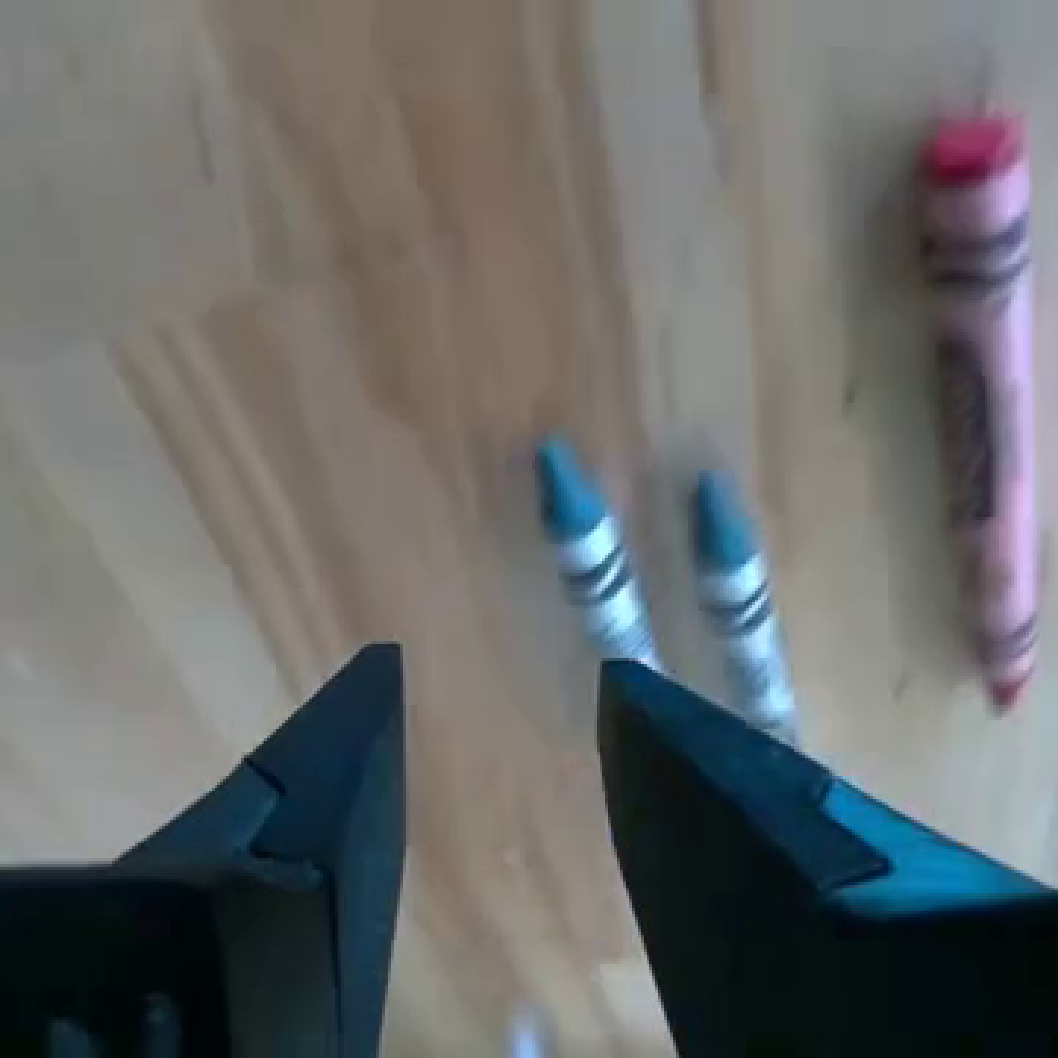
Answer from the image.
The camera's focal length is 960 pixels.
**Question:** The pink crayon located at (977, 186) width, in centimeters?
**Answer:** about 1.1 cm

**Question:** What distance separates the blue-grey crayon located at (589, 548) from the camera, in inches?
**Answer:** about 5.0 in

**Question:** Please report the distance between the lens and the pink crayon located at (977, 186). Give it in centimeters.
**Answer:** about 9.6 cm

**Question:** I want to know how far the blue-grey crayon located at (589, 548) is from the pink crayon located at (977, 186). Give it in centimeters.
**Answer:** about 6.0 cm

